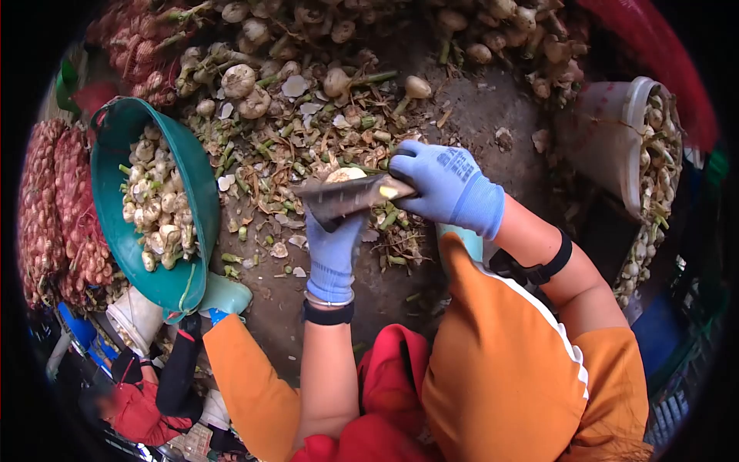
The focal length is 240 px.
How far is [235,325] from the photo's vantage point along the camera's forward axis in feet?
1.535

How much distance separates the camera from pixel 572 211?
0.440 meters

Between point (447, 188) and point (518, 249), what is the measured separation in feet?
0.363

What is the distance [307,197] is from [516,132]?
42.7cm

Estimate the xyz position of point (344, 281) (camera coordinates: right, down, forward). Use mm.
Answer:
(-37, 54, 266)

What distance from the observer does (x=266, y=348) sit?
28.96 inches

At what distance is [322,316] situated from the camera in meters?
0.277

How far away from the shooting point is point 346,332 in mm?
290

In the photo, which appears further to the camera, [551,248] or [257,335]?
[257,335]

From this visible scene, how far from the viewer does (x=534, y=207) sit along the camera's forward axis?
44.5 centimetres

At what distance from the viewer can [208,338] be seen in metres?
0.442

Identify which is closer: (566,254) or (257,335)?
(566,254)

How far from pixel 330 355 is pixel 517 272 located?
0.901ft

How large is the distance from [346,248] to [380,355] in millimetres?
220

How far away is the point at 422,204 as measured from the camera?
10.10 inches

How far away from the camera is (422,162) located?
235 millimetres

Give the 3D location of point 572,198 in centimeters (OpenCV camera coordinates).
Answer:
(47.8, -8.6, 42.3)

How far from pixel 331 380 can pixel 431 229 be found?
366mm

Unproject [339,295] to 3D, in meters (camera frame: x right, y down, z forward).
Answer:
(-0.043, 0.072, 0.266)

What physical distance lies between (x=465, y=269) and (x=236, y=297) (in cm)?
56.2

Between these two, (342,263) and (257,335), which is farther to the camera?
(257,335)
